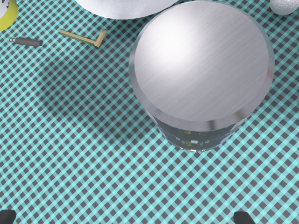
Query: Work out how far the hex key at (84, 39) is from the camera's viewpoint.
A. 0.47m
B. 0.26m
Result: B. 0.26m
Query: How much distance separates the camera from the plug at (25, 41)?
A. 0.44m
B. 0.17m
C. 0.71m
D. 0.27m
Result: D. 0.27m
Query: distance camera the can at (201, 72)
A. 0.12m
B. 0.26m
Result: A. 0.12m
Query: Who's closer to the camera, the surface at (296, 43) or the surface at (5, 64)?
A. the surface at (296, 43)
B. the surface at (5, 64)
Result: A. the surface at (296, 43)
